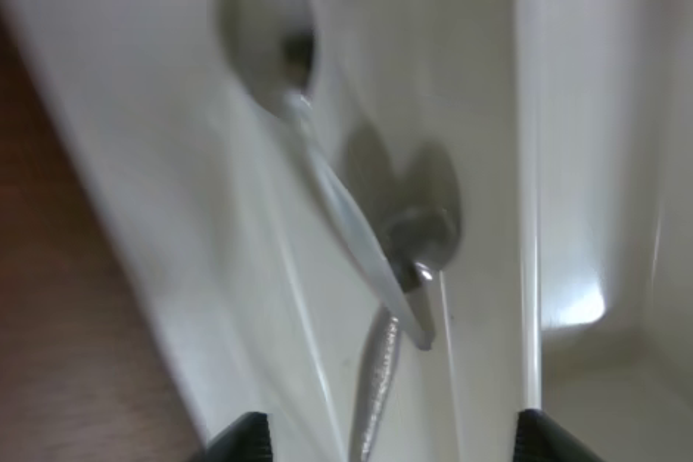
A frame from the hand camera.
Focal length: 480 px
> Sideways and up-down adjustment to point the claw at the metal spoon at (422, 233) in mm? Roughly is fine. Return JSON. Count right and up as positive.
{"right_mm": 9, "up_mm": 13}
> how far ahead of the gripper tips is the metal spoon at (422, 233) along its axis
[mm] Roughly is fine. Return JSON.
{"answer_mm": 75}
